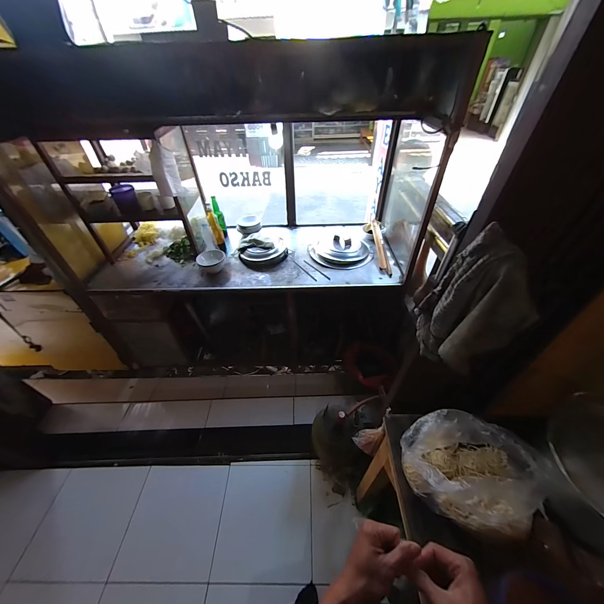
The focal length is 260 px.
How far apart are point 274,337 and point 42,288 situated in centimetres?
144.8

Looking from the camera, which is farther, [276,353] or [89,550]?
[276,353]

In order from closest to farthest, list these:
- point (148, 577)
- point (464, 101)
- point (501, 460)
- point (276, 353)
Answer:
point (501, 460) → point (464, 101) → point (148, 577) → point (276, 353)

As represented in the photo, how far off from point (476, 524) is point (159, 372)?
7.007 feet

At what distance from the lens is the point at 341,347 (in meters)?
1.841

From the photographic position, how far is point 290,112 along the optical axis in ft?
3.810

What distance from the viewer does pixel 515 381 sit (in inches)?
30.61

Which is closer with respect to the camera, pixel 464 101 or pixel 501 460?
pixel 501 460

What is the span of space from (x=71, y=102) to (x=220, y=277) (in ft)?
3.009

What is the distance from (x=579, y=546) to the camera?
1.614ft

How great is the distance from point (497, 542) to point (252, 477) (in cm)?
104.0

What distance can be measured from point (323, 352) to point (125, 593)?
1437mm

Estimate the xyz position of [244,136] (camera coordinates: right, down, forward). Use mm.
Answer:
(-343, -980, 1542)

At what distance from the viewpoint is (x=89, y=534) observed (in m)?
1.120

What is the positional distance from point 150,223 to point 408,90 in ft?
5.562

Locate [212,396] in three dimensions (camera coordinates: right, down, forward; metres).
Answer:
(-0.643, 0.675, 1.858)

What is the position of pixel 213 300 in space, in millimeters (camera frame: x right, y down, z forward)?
(-699, -13, 2051)

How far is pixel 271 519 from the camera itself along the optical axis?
1.144m

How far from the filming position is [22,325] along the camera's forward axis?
1712mm

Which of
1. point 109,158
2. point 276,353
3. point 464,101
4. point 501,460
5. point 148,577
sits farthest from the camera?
point 276,353

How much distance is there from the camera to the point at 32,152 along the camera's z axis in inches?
47.26

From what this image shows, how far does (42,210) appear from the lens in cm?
132.8

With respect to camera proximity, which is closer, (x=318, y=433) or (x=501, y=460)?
(x=501, y=460)
